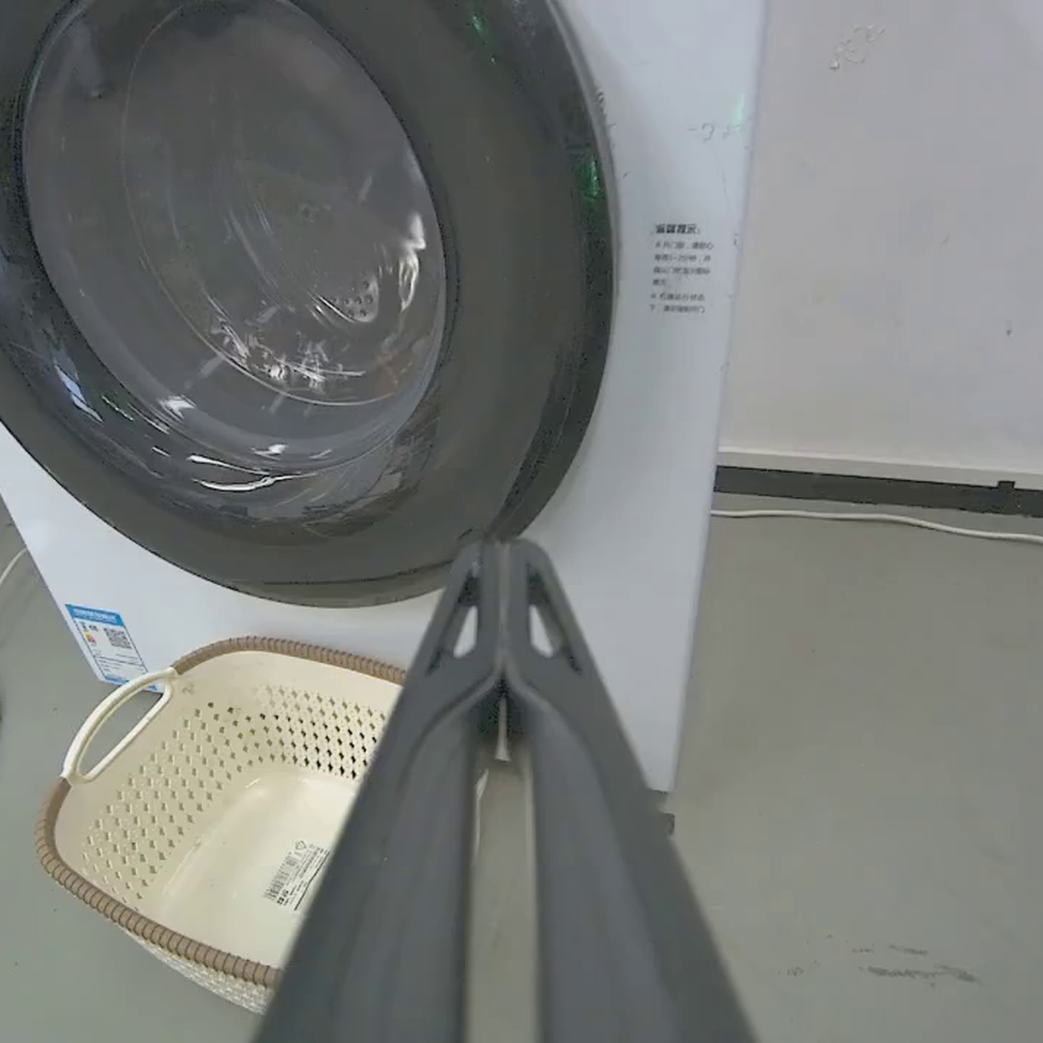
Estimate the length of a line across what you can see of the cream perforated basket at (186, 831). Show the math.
Actual size ≈ 25.4 cm
Opposite edges: (140, 942), (267, 640)
Size in the image = √((267 - 140)² + (942 - 640)²) = 328 px
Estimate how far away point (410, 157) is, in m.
0.403
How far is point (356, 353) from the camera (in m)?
0.495
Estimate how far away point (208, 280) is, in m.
0.504
